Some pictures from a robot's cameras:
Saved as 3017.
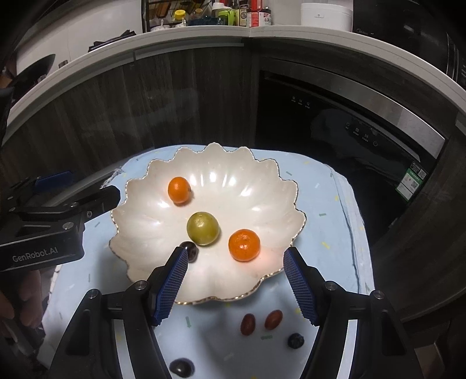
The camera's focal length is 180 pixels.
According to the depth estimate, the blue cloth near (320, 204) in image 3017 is 31.6 centimetres from the camera.
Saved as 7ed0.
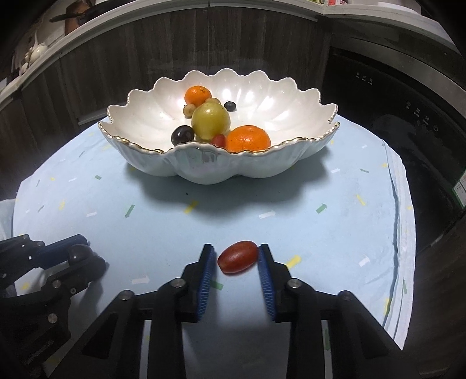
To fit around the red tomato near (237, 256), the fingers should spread 2.0 centimetres.
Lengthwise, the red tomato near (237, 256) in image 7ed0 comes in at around 2.9 centimetres.
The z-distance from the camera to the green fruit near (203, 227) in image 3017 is 24.3 centimetres.
